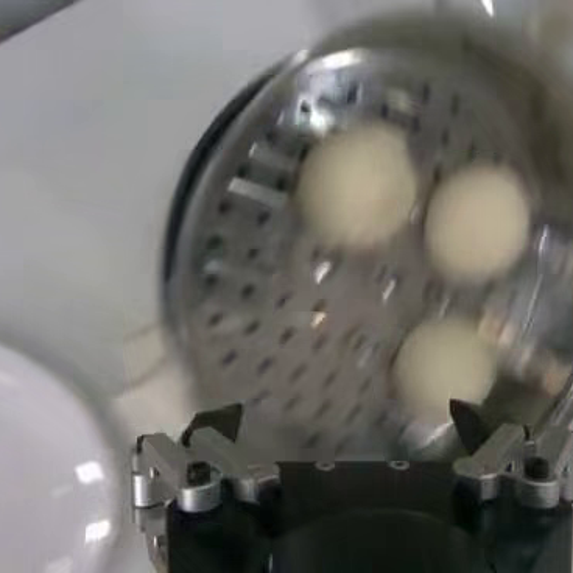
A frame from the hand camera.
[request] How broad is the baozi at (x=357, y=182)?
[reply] approx. 7.3 cm
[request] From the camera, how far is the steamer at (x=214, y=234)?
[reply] approx. 30.9 cm
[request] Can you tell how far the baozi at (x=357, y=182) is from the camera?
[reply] approx. 30.1 cm
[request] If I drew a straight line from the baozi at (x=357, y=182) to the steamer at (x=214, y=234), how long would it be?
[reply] approx. 9.1 cm
